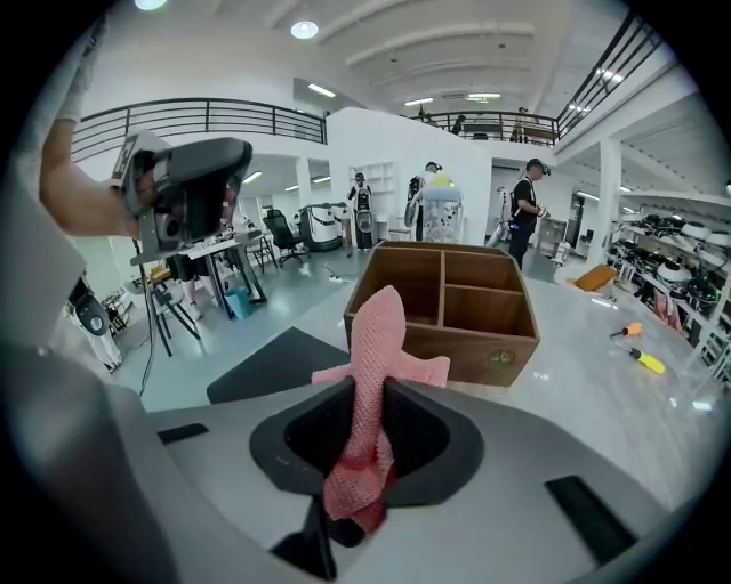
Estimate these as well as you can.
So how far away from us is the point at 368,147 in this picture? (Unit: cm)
307 cm
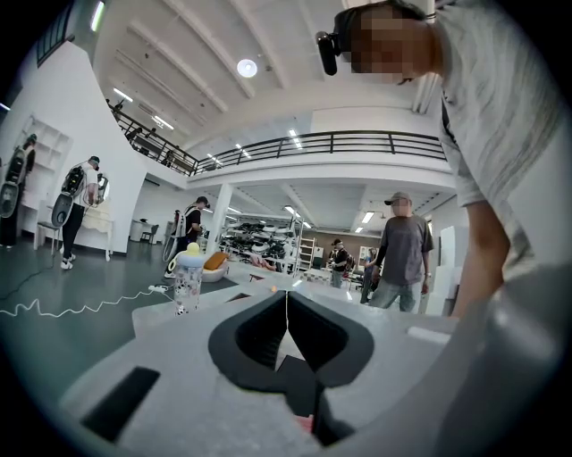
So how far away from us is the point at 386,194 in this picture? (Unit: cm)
295 cm
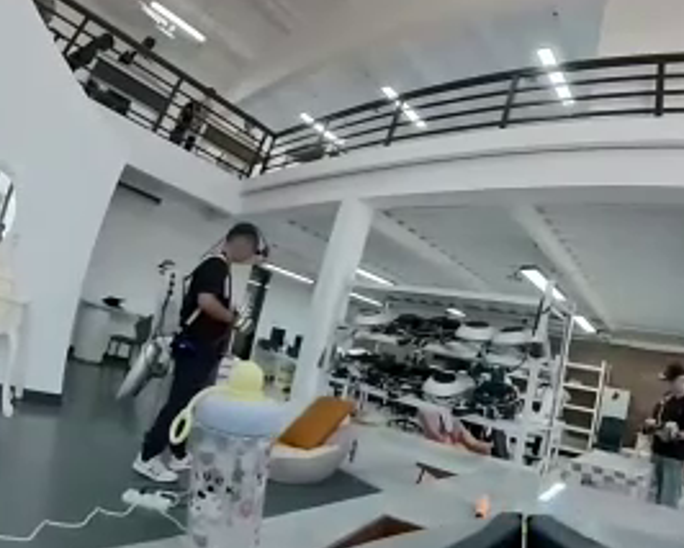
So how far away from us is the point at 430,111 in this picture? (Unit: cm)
374 cm
